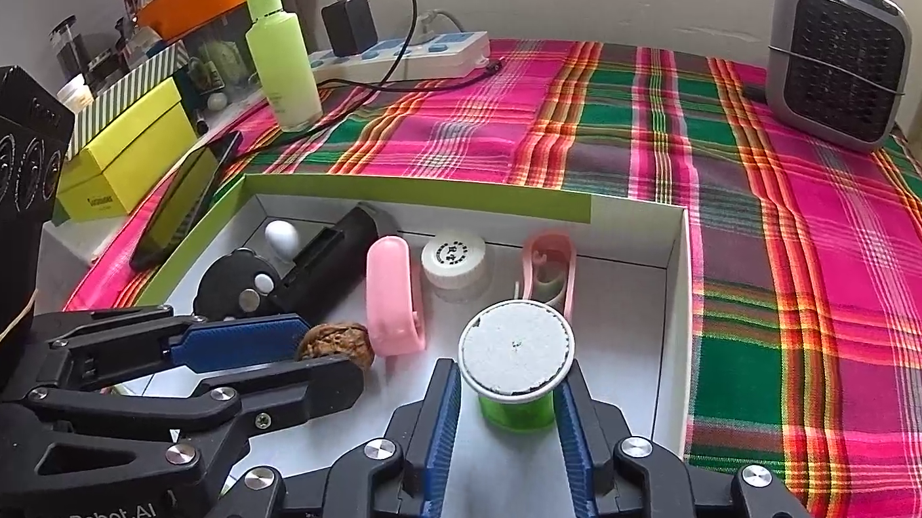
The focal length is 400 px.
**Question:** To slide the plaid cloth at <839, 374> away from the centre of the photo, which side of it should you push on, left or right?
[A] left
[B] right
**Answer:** A

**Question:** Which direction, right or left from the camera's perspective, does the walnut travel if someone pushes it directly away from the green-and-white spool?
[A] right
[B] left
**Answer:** B

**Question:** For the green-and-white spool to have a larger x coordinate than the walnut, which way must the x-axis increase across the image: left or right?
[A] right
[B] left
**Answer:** A

